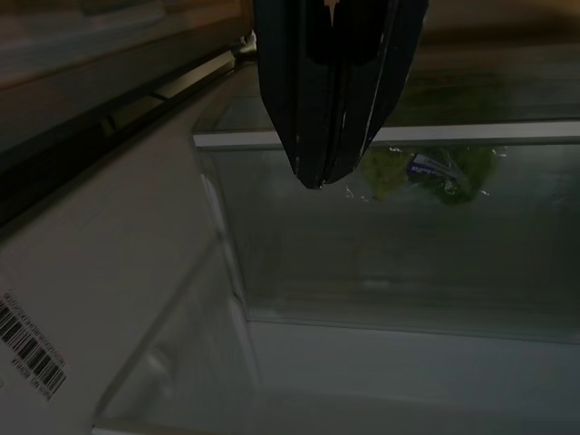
Compute the depth of point 333,99 in camera coordinates. In m, please. Just the number. 0.075
What's the depth to point 314,144 (m)? Just the number. 0.085
Depth estimate for point 302,97, please. In m, please. Just the number. 0.075
If I'm looking through this camera, how far away is point 260,33 (m)? Just the number. 0.069
Give me the range from the camera to point 356,155. In m, please. Just the number. 0.088
